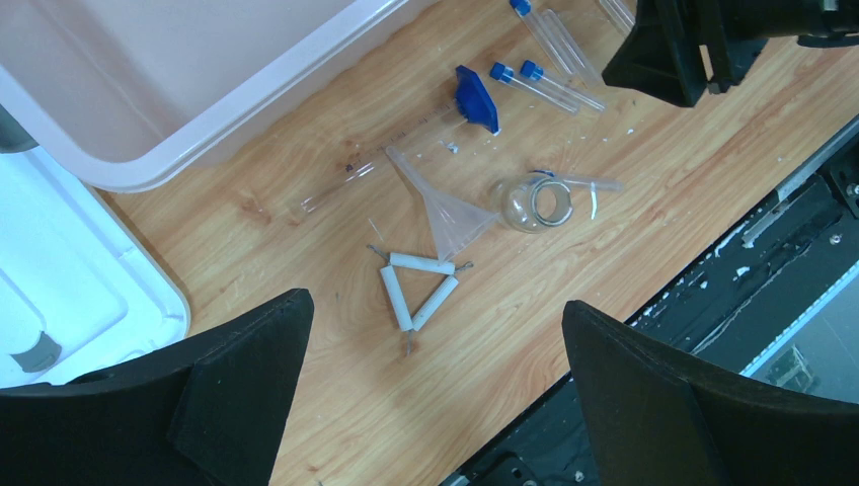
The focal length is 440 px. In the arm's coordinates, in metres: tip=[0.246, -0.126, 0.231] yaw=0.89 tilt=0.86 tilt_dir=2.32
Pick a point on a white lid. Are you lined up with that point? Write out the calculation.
White lid: at (93, 306)
Spot straight below the gripper: (396, 262)
Gap right in the image: about -0.228 m
Gap up in the image: about -0.035 m
Image right, in the arm's axes = (cos(yaw), sin(yaw)) = (cos(0.89), sin(0.89)) = (0.629, 0.777)
Image up, in the arm's axes = (-sin(yaw), cos(yaw)) = (-0.777, 0.629)
Move = gap right * image right + gap up * image up = -0.228 * (0.629, 0.777) + (-0.035) * (-0.777, 0.629) = (-0.116, -0.199) m
Goal = tip + move = (0.246, -0.126) + (-0.116, -0.199) = (0.130, -0.325) m
Length of the move = sqrt((-0.116)^2 + (-0.199)^2) = 0.230 m
Lined up (within 0.02 m)? 0.230 >= 0.02, so no
